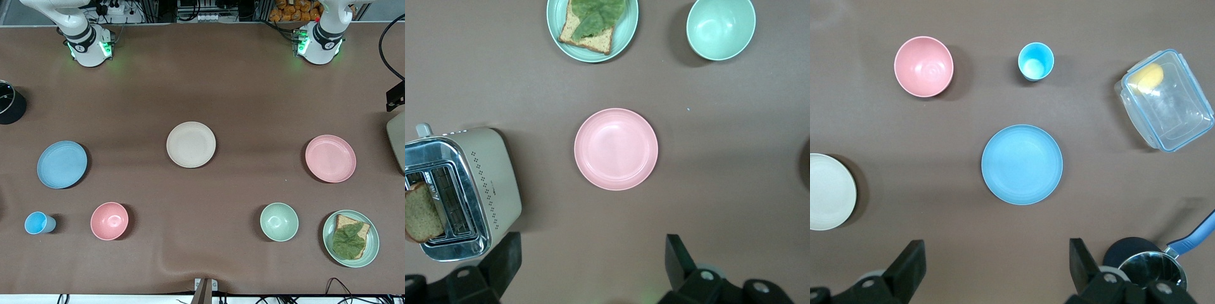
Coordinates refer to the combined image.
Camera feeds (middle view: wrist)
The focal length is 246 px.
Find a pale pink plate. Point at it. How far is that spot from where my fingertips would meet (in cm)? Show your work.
Where the fingertips would meet: at (593, 247), depth ≈ 16.4 cm
Pale pink plate: at (616, 148), depth ≈ 60.2 cm
Forward = object depth - fingertip depth = 60.2 - 16.4 = 43.8 cm
Right of the fingertips ≈ 2.6 cm
Down from the fingertips ≈ -7.7 cm
Straight-line distance = sqrt(forward^2 + right^2 + down^2) = sqrt(43.8^2 + 2.6^2 + (-7.7)^2) = 44.5 cm
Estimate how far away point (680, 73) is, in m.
0.559
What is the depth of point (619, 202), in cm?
63.2
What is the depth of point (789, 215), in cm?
61.1
